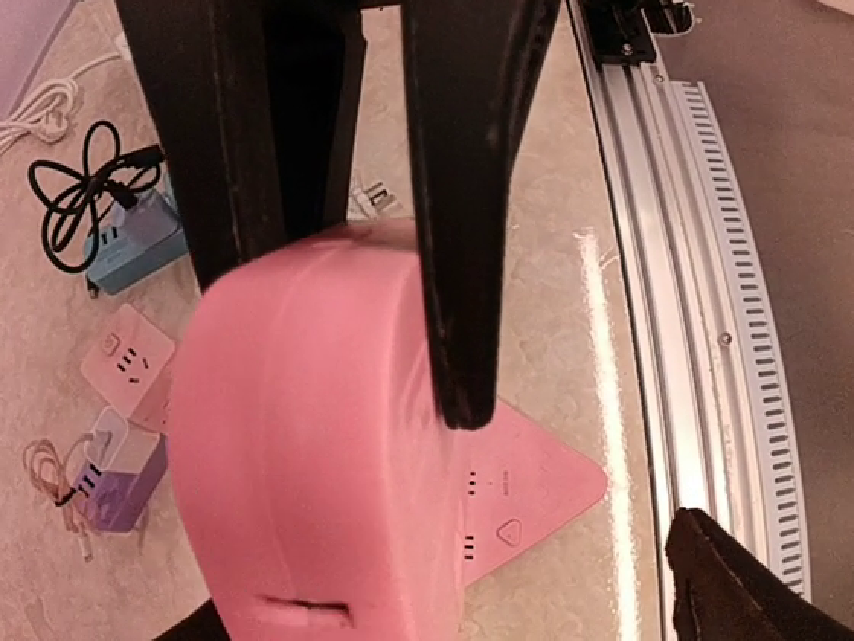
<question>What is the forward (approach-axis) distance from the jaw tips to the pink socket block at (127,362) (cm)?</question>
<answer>17 centimetres ahead.</answer>
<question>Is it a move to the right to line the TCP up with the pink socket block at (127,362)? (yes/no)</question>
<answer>No</answer>
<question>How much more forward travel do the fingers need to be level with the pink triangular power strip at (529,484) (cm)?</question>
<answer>The pink triangular power strip at (529,484) is 17 centimetres ahead.</answer>
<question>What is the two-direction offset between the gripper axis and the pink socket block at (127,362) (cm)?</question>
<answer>In the gripper frame, pointing the fingers straight at the pink socket block at (127,362) calls for a shift of 23 centimetres to the left and 9 centimetres down.</answer>
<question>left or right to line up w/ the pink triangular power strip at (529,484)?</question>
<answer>I'm going with right.</answer>
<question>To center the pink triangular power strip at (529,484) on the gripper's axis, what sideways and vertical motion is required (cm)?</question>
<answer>To center the pink triangular power strip at (529,484) on the tool axis, the gripper moves 2 centimetres to the right and 17 centimetres down.</answer>
